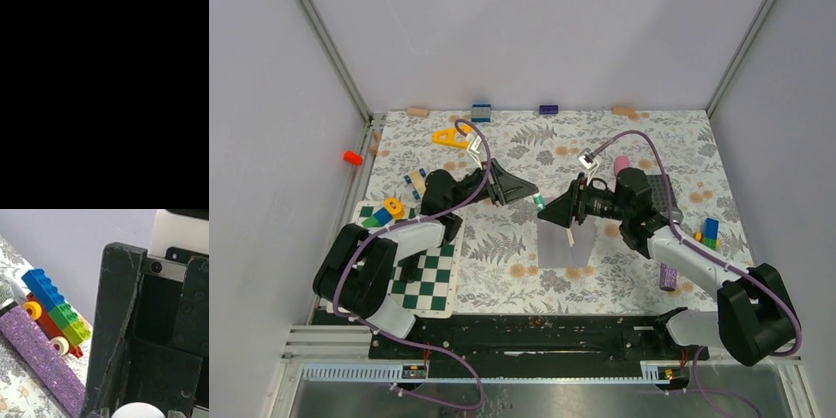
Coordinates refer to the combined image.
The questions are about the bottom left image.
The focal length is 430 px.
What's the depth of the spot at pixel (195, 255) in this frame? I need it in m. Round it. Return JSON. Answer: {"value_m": 0.22}
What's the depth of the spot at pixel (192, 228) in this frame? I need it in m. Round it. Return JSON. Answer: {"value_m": 0.23}
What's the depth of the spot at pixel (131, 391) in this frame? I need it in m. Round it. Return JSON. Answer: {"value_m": 0.24}
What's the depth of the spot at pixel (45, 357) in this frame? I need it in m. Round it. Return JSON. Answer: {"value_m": 0.55}
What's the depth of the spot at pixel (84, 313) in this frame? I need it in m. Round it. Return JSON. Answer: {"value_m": 0.81}
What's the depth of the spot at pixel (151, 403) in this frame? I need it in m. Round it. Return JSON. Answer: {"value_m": 0.24}
